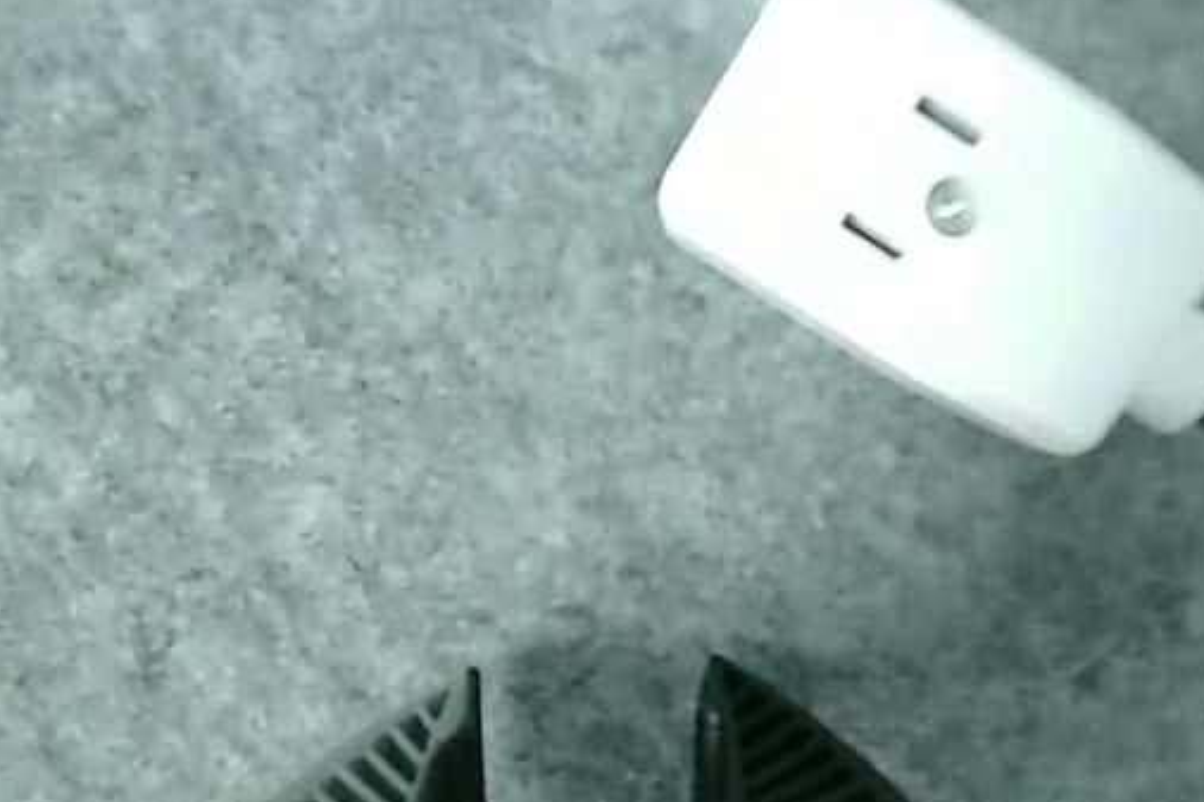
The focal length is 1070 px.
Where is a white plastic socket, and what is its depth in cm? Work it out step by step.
Position in the image: (926, 193)
Endpoints: (885, 372), (1069, 80)
Size in the image = √((1069 - 885)² + (372 - 80)²) = 345 px
True size ≈ 2.9 cm
Depth = focal length · true size / size in the image = 1070 · 2.9 / 345 = 9.0 cm
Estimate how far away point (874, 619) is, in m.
0.122
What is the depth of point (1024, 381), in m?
0.097
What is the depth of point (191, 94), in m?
0.114
